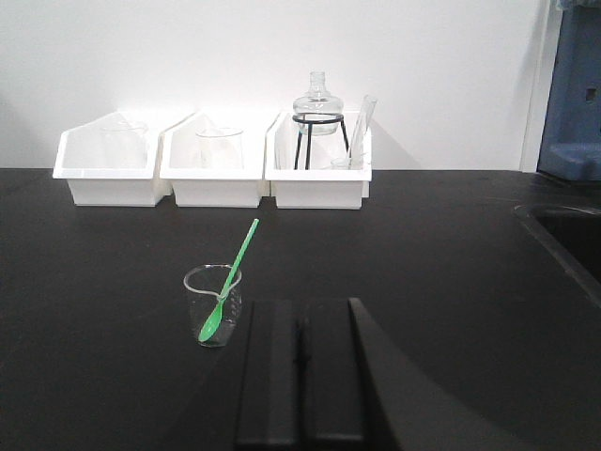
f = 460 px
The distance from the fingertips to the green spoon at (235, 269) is 11.7 in.
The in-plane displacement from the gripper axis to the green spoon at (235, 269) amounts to 2.2 in to the left and 4.9 in down.
